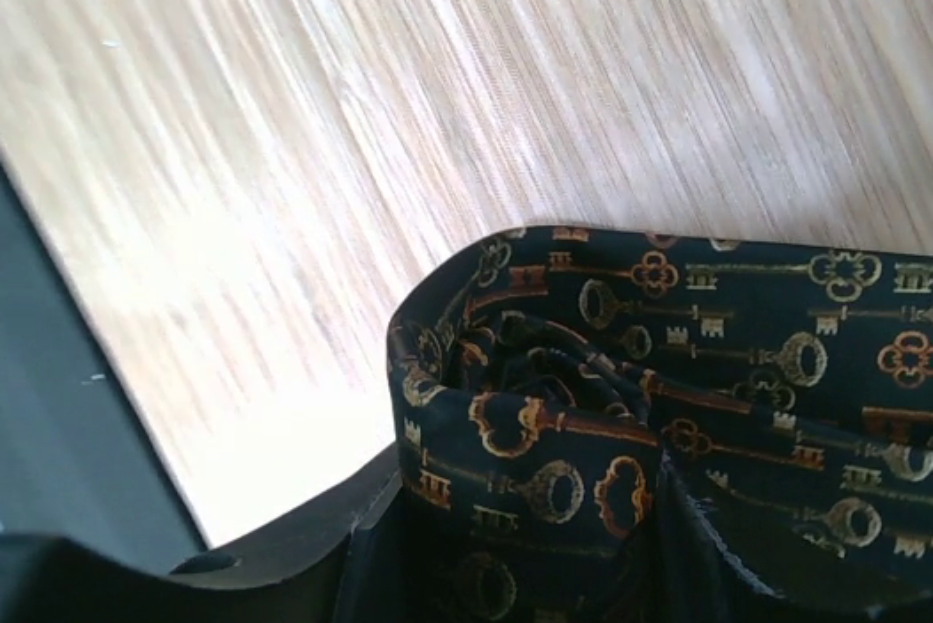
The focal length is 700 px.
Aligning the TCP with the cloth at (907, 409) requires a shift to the right.
